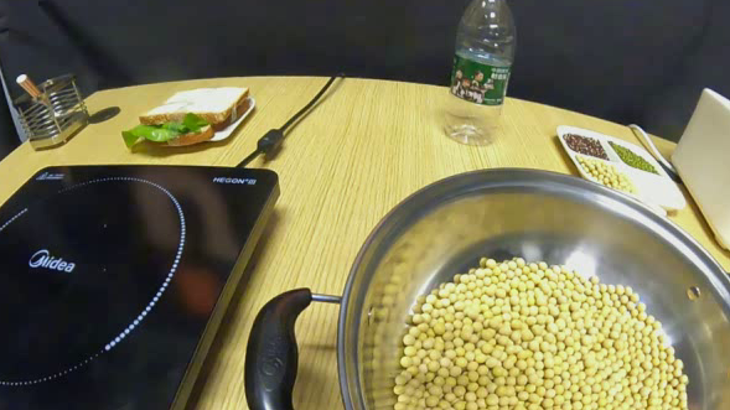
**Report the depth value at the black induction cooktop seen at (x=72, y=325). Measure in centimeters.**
16.7

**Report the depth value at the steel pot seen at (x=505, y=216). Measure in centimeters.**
27.3

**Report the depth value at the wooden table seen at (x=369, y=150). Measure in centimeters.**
43.5

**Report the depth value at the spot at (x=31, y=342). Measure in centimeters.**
15.3

